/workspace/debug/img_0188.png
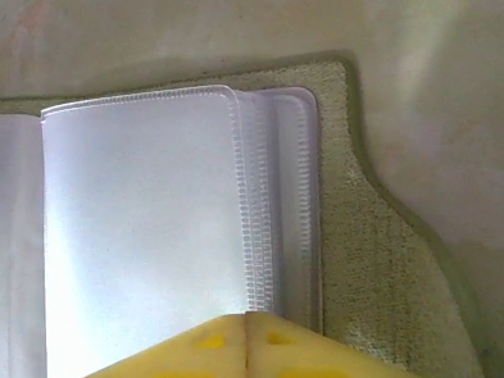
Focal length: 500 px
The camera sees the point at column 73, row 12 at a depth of 5.3 inches.
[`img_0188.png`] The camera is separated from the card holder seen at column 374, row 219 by 3.5 inches.
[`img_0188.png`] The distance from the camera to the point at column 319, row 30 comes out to 3.7 inches.
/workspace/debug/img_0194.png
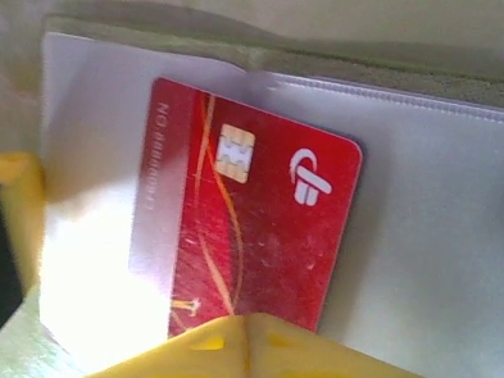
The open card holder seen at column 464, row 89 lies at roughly 3.5 inches from the camera.
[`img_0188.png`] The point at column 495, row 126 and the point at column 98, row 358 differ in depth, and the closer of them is the point at column 495, row 126.
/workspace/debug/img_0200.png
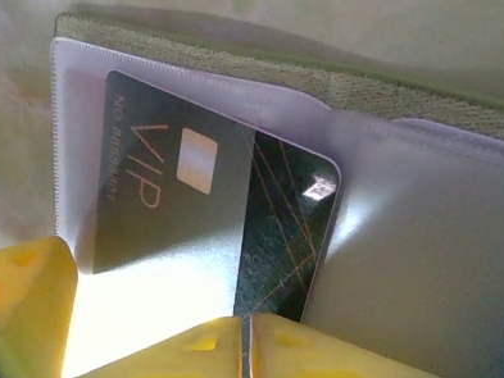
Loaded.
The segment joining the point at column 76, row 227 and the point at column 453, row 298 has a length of 3.8 inches.
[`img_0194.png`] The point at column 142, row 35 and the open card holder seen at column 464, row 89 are 3.2 inches apart.
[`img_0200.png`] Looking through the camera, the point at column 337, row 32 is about 3.3 inches away.
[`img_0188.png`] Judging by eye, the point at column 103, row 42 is 5.0 inches from the camera.
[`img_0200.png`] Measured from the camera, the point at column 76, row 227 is 5.3 inches away.
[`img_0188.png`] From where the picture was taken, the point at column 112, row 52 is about 5.0 inches away.
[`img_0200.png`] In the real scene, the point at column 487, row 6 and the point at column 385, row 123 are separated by 0.9 inches, point to point.
